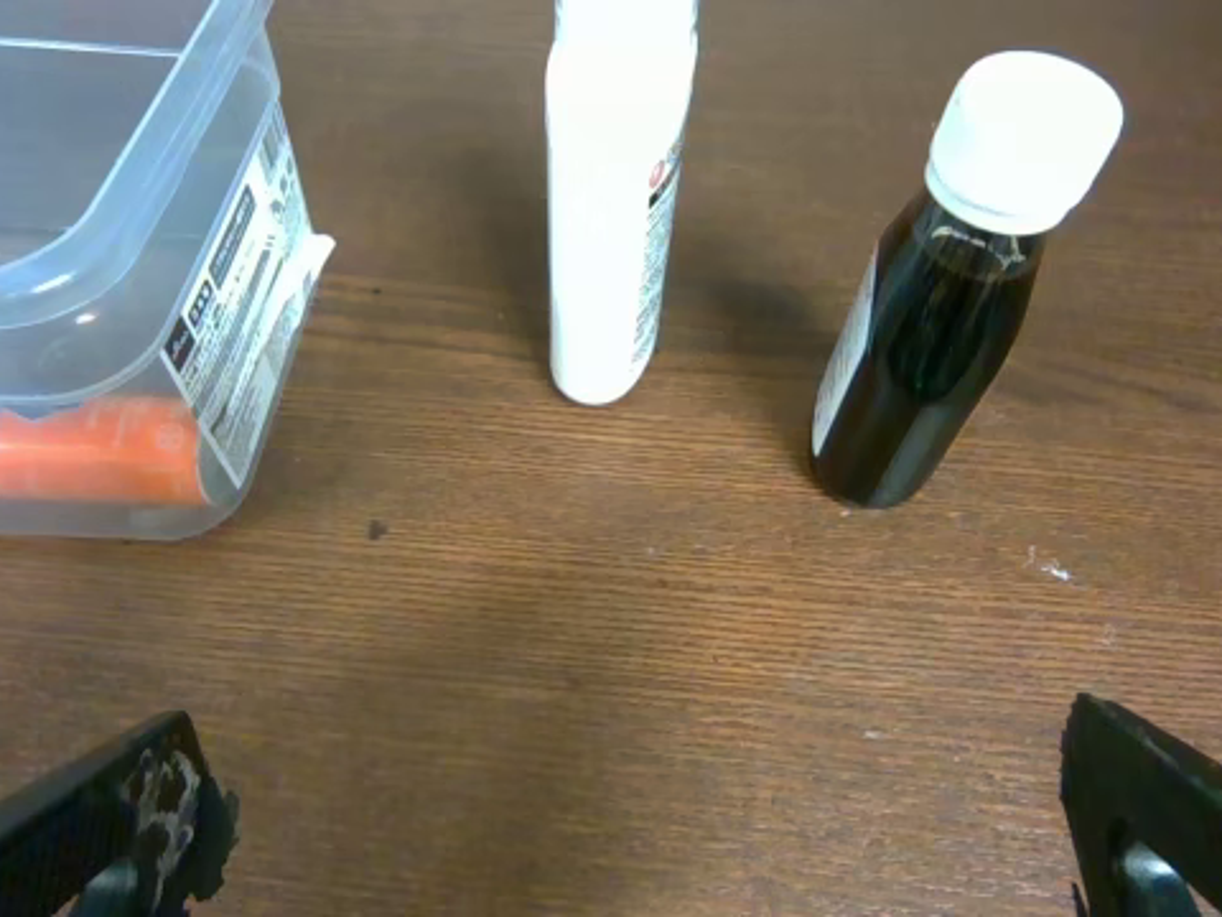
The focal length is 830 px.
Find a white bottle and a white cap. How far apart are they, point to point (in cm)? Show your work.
White bottle: at (594, 77), depth ≈ 16.7 cm
White cap: at (1029, 126), depth ≈ 14.9 cm
Gap in the image plane ≈ 8.1 cm
Depth gap = 16.7 - 14.9 = 1.8 cm
Distance = sqrt(gap in the image plane^2 + depth gap^2) = sqrt(8.1^2 + 1.8^2) = 8.3 cm
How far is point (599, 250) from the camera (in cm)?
19.7
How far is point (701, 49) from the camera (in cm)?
36.2
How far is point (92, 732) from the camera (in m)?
0.19
